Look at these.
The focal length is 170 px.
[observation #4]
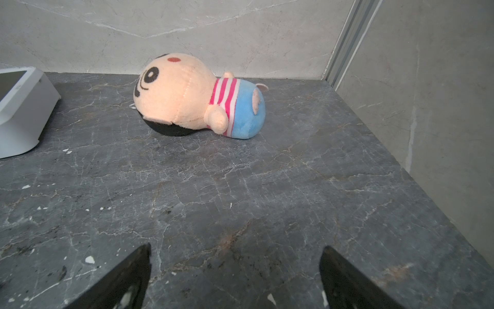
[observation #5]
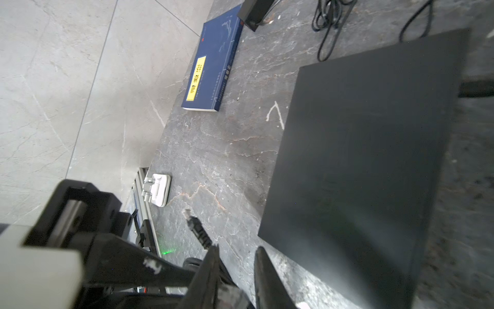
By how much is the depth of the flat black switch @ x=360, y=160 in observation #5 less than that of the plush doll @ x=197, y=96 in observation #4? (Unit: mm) 89 millimeters
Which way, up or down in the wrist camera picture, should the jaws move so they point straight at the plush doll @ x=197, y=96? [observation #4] up
